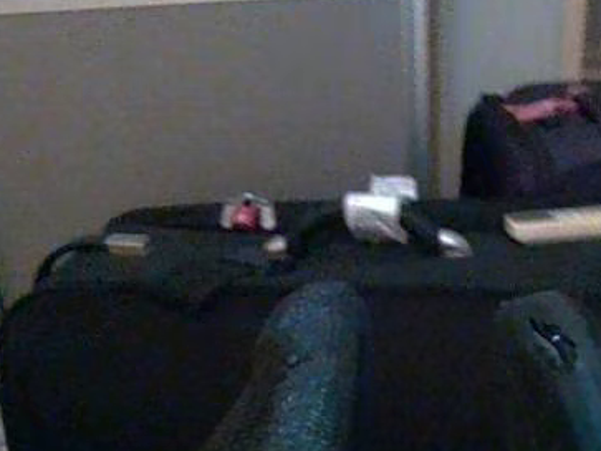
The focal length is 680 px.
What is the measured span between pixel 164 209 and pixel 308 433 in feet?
2.26

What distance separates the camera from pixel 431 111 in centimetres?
80.3

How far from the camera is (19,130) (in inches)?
34.18

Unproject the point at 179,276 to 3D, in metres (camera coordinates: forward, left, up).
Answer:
(0.567, 0.097, -0.042)

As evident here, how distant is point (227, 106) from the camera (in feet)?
2.73

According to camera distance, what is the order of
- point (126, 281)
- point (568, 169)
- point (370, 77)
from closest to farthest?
point (126, 281) → point (568, 169) → point (370, 77)

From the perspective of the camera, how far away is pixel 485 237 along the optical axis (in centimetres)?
59.6

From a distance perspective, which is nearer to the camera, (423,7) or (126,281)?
(126,281)

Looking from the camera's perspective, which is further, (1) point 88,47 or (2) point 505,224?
(1) point 88,47

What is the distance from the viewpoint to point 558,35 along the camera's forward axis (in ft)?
3.95

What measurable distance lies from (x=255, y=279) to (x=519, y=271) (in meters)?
0.21

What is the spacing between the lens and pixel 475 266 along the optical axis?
54.4 centimetres

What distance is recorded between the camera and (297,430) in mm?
64

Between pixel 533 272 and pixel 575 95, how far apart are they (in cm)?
46.3

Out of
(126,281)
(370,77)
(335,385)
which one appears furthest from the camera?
(370,77)

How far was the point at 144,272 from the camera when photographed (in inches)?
22.85

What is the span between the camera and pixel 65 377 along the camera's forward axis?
60.3cm

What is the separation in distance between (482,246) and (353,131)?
0.29 meters

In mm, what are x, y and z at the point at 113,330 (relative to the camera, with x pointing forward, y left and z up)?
(579, 154, -88)

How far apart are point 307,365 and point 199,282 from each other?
0.49m

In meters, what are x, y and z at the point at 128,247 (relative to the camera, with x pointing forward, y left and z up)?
(0.646, 0.157, -0.022)

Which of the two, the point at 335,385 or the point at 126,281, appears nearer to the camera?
the point at 335,385

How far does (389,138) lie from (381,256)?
28.1cm
